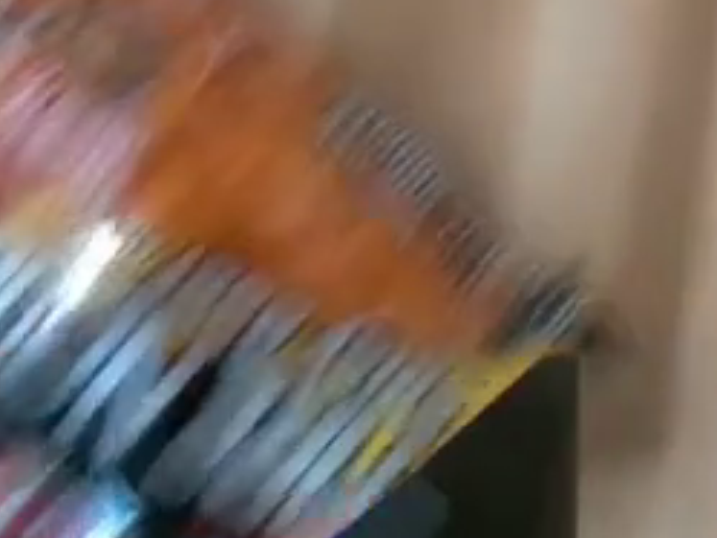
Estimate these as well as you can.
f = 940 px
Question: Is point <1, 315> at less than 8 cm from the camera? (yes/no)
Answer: No

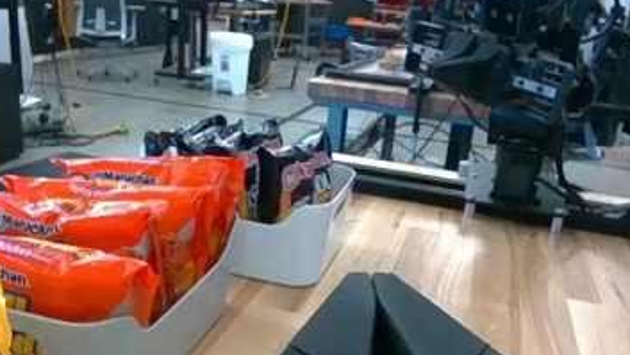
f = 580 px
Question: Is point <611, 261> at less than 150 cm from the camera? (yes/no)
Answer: Yes

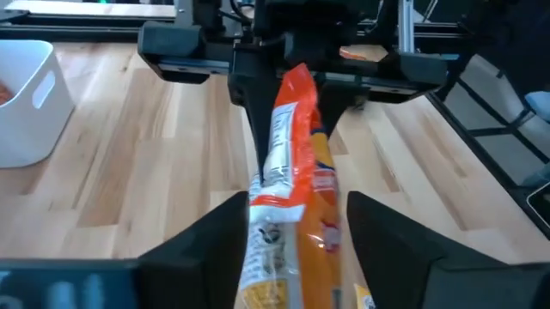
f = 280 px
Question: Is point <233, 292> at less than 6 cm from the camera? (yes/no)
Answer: No

